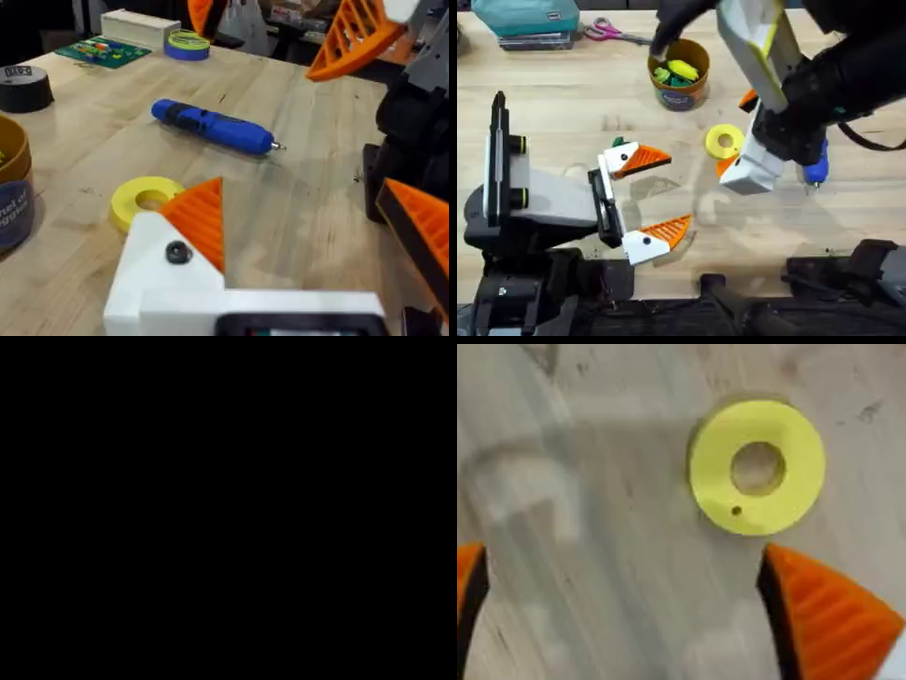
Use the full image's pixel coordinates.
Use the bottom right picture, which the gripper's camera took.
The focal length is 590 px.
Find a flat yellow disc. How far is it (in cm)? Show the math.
Location: (757, 466)
Opposite edges: (689, 467), (824, 467)
Size in the image = 824 - 689 = 135 px
Actual size ≈ 8.9 cm
Depth = focal length · actual size / size in the image = 590 · 8.9 / 135 = 38.9 cm
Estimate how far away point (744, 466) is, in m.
0.397
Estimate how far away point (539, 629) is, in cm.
42.0
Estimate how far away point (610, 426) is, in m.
0.390
